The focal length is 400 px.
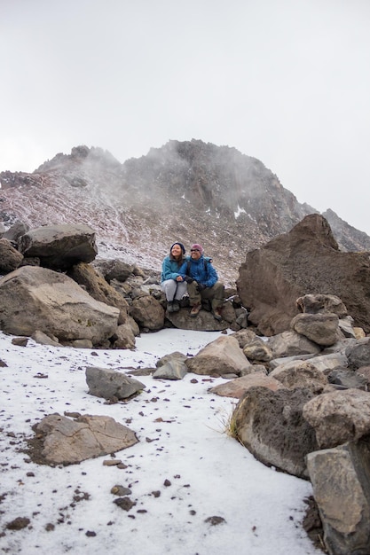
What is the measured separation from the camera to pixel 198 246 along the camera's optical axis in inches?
358

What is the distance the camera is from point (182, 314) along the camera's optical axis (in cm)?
928

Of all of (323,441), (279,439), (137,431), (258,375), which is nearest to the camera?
(323,441)

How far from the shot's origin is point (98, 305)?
704 cm

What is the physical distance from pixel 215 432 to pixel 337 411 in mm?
1280

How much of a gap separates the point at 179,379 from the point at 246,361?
127 centimetres

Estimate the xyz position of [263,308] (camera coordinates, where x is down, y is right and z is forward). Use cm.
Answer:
(75, 187, 938)

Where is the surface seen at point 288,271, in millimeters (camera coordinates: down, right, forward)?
(-132, 2370, 9047)

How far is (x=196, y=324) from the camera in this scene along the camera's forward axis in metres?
9.21

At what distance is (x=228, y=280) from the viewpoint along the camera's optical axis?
22438 millimetres

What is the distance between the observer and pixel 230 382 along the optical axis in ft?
14.5

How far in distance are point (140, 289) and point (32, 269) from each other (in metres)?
4.17

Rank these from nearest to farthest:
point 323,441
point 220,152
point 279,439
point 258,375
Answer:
point 323,441 → point 279,439 → point 258,375 → point 220,152

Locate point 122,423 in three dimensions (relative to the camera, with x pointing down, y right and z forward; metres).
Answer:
(1.28, -0.55, 3.46)

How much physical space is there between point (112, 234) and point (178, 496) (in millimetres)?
25054

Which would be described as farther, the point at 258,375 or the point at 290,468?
the point at 258,375

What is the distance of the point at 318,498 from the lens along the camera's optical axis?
2094 mm

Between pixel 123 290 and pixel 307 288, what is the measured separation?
4.57 meters

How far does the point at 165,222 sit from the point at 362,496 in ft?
105

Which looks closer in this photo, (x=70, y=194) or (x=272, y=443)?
(x=272, y=443)

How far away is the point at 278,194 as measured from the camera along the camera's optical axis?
147 feet

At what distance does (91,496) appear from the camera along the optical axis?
2416 mm

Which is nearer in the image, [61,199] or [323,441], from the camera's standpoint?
[323,441]
